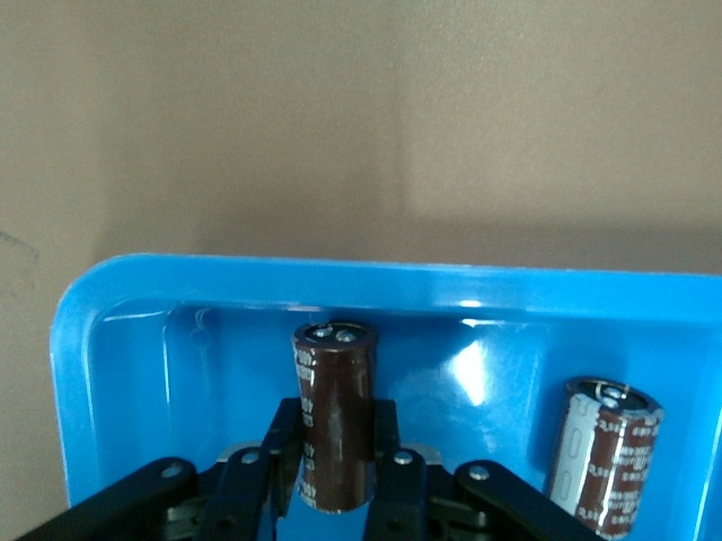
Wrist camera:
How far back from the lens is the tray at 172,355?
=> ~6.7 inches
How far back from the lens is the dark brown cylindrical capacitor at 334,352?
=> ~5.3 inches
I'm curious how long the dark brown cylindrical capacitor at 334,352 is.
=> ~2.5 inches
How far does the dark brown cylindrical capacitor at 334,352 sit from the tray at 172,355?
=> ~3.0 inches
